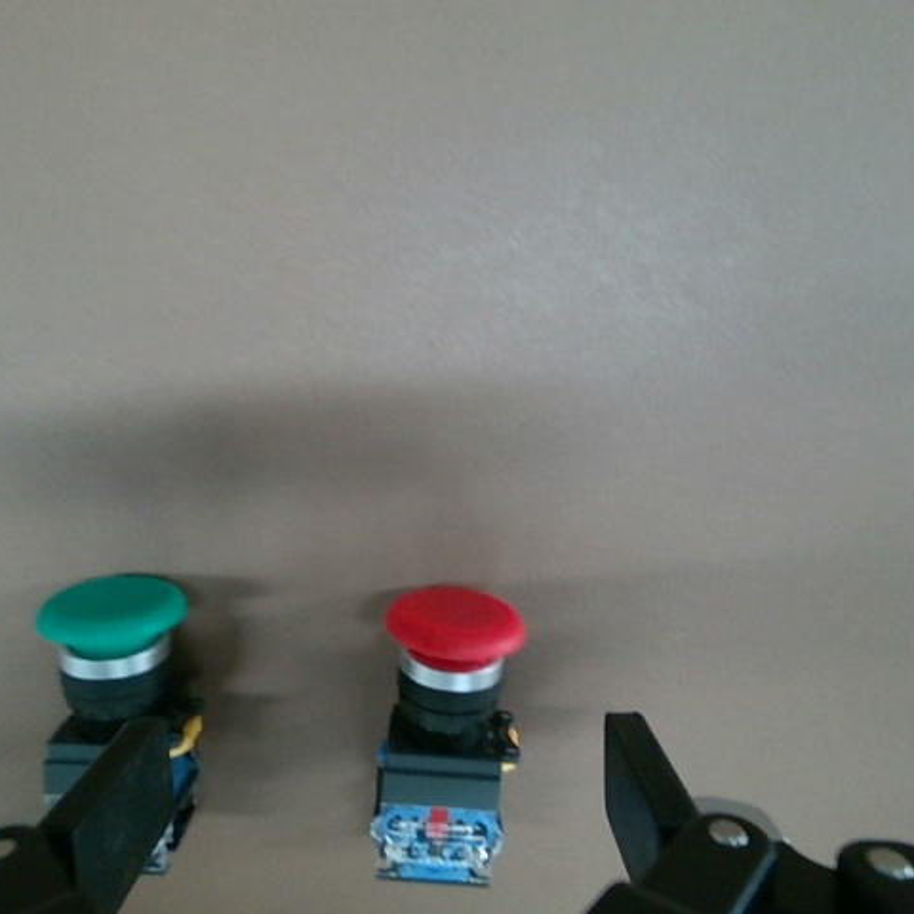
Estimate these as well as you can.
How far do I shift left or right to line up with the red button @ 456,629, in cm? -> right: 1.7 cm
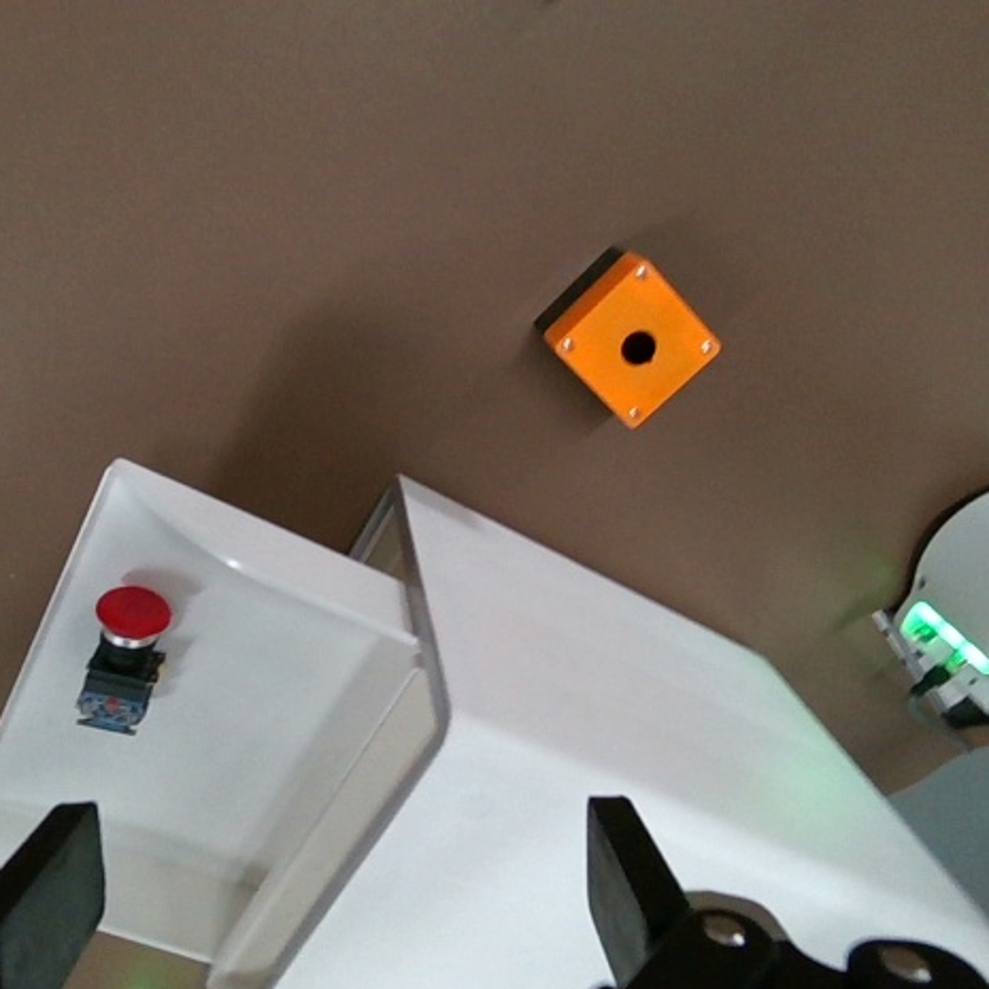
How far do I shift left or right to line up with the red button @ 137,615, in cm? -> left: 12.3 cm
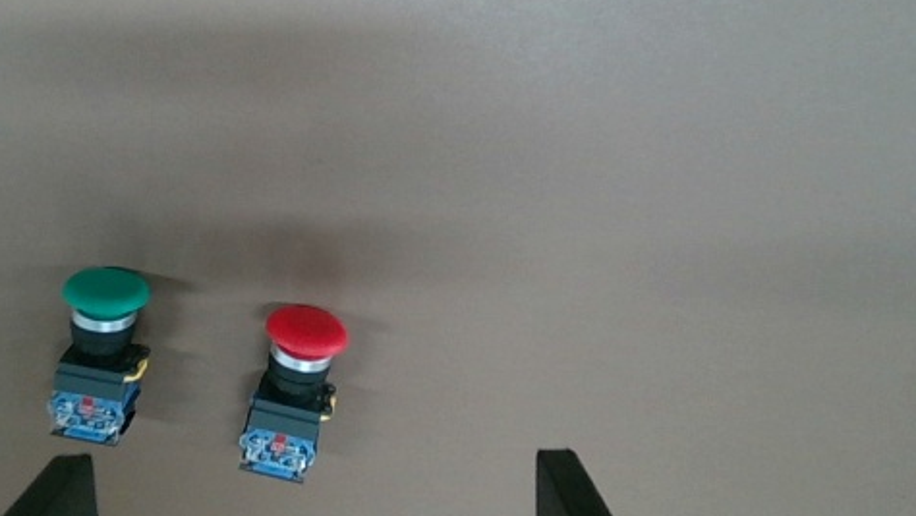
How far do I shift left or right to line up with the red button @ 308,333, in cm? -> left: 1.4 cm
